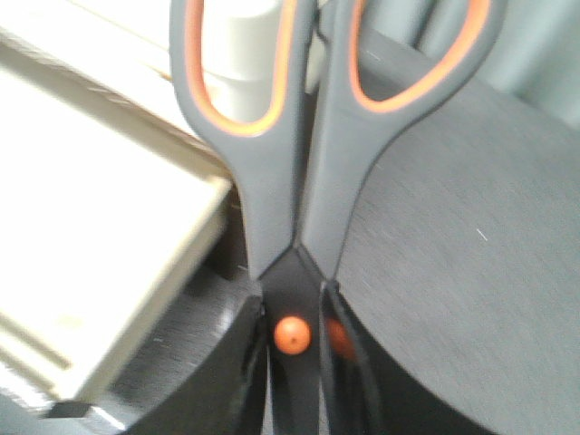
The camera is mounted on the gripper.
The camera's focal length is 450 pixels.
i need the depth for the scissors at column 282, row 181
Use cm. Approximately 10.0 centimetres.
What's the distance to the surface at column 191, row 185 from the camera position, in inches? Approximately 14.3 inches.
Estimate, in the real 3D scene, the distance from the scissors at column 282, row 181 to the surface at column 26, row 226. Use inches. Approximately 11.8 inches.
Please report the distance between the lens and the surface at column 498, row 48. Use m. Approximately 0.614 metres.
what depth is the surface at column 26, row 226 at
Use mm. Approximately 331 millimetres.
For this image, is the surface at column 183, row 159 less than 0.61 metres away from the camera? Yes.
